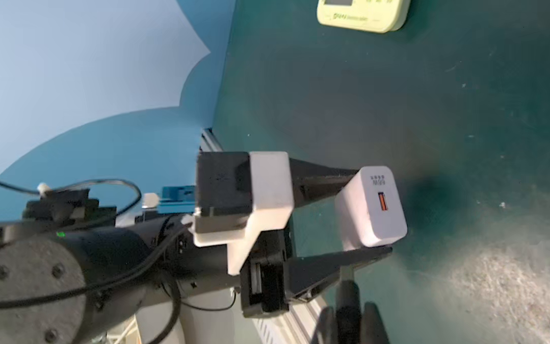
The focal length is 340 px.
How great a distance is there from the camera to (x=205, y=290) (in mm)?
274

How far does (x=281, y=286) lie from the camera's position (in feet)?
0.752

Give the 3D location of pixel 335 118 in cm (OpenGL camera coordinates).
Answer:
(6.9, 5.6, -37.2)

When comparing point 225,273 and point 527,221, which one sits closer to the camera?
point 527,221

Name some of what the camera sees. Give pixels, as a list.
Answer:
- thin black cable (347, 326)

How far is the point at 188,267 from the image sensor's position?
10.24 inches

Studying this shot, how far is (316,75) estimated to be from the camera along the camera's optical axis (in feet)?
1.342

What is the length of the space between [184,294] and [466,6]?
0.285 meters

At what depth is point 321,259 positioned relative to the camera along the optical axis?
22.3 cm

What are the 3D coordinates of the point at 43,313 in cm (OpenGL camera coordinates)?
(-11.8, -6.8, -21.7)

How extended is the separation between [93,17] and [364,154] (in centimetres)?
61.1

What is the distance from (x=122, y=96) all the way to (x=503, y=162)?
0.737 m

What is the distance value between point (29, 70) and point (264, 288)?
26.74 inches

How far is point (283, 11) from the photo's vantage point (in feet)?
1.633

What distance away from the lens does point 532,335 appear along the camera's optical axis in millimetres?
188

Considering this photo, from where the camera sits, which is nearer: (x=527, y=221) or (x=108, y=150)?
(x=527, y=221)

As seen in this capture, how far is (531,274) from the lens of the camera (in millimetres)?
188

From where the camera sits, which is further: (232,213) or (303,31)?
(303,31)
